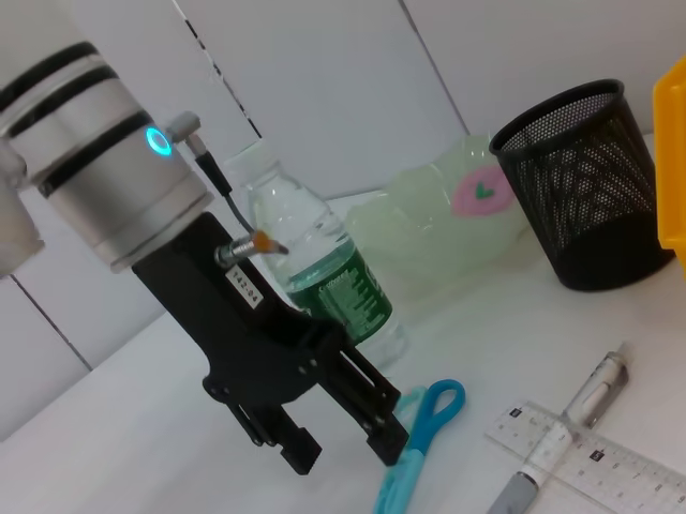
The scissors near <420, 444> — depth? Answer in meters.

The camera is 0.352 meters from the scissors near <420, 444>.

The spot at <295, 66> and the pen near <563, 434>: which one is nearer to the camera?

The pen near <563, 434> is closer.

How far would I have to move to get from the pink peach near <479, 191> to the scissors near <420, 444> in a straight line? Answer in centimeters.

Estimated: 24.7 centimeters.

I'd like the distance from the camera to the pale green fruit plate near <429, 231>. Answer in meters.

Approximately 0.612 meters.

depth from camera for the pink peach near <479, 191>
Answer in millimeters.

531 millimeters or so.

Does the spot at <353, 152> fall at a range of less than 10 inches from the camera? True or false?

False

